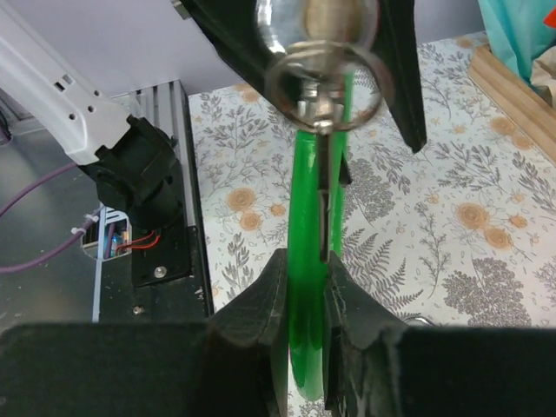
Prompt: Which has the lower depth value, the spot at pixel (240,281) or the spot at pixel (128,63)?
Response: The spot at pixel (240,281)

Prompt: Is the separation between the spot at pixel (286,223) and the camera under 0.2 metres? Yes or no?
Response: No

Prompt: How far would I have to move to get from the spot at pixel (240,281) to the spot at pixel (128,63) in a straight line? In metres, please.
Response: 0.452 metres

Prompt: From the camera, how far is the spot at pixel (209,185)? In metres, please.
Response: 0.545 metres

Prompt: Estimate how far from the lens the spot at pixel (501,18) is. In metres, please.
Response: 0.526 metres

Prompt: what's the real distance the spot at pixel (209,185) to the spot at pixel (440,251)
In metres, please.
Response: 0.322 metres

